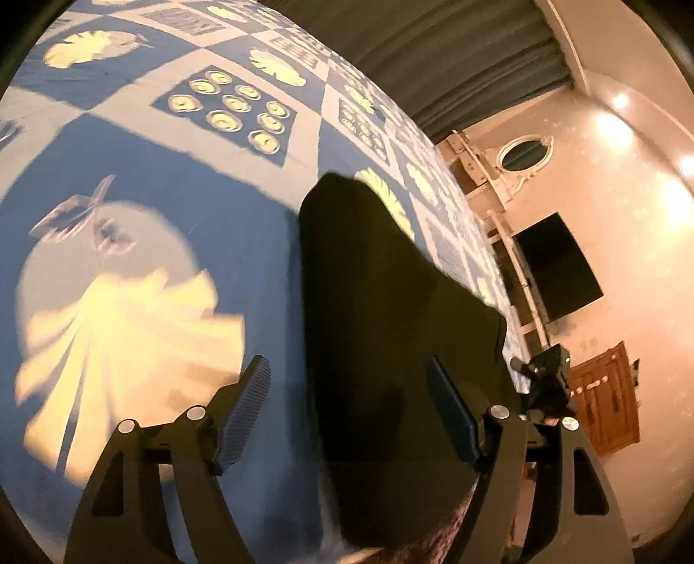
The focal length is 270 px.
In camera coordinates, the dark screen at (560, 265) has a depth of 155.6 cm.
The black pants at (373, 330) appears at a camera distance of 15.6 cm.
The dark screen at (560, 265) lies at a distance from the spot at (401, 81) of about 238.6 cm.
Between the spot at (328, 95) and the blue patterned bedspread at (182, 182), the object deeper in the scene is the spot at (328, 95).
From the lens, the spot at (299, 235) is about 20.1 cm away.
The actual distance between the black pants at (373, 330) and the blue patterned bedspread at (182, 182) is close to 15.6 cm.
